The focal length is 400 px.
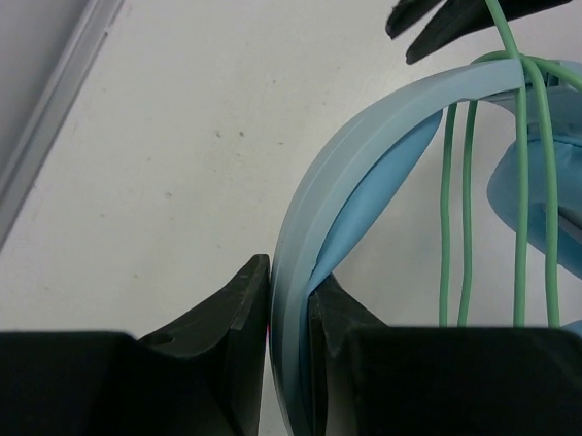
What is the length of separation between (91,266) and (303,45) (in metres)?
0.350

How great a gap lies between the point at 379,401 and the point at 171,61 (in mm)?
511

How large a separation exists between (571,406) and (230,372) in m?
0.051

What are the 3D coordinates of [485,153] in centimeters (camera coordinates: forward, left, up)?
(42.2, -20.8, 6.9)

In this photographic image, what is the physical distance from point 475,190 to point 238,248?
0.859ft

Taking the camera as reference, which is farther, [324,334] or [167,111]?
[167,111]

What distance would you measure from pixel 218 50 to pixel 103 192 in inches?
8.37

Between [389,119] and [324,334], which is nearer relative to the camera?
[324,334]

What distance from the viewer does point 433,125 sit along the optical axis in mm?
122

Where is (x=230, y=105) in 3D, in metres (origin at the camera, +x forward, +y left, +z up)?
(0.462, 0.069, 0.129)

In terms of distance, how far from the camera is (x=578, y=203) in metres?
0.154

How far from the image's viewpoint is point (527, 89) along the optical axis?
0.435 feet

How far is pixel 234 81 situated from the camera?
465mm

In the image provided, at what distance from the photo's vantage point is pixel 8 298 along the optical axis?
47.3 cm

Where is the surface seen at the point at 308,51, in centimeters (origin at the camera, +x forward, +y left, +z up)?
(45.7, -2.0, 18.9)

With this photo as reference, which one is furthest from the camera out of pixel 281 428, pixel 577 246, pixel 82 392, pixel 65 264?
pixel 65 264

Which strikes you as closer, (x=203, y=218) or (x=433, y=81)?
(x=433, y=81)

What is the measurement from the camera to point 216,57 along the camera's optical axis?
0.470 meters

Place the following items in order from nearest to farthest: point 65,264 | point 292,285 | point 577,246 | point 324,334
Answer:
point 324,334 < point 292,285 < point 577,246 < point 65,264

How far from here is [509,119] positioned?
16.61 inches

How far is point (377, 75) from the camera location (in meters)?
0.445

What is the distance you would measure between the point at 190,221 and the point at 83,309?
0.158m

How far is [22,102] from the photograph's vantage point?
509 millimetres
